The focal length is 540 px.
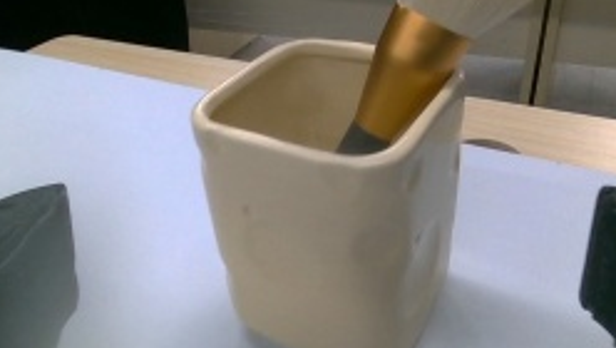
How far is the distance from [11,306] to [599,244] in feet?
0.28

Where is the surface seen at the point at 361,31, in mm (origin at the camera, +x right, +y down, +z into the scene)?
(150, -406, 1539)

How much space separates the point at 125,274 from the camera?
278mm

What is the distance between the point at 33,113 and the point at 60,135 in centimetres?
5.8

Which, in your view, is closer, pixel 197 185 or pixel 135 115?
pixel 197 185

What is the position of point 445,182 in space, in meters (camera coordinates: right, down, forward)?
(0.051, 0.003, 0.203)

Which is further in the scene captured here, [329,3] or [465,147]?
[329,3]

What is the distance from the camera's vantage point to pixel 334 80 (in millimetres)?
233

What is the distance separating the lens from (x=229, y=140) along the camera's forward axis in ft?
0.57

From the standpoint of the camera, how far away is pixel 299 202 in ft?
0.56

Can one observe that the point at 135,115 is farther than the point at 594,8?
No

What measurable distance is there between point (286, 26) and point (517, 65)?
66.2 centimetres

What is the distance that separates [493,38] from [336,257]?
1.38 m

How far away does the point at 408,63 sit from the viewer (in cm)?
18.9

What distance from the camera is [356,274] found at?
0.586 ft

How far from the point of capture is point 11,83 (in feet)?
1.62

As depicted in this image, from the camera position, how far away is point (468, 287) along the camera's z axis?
0.26 metres
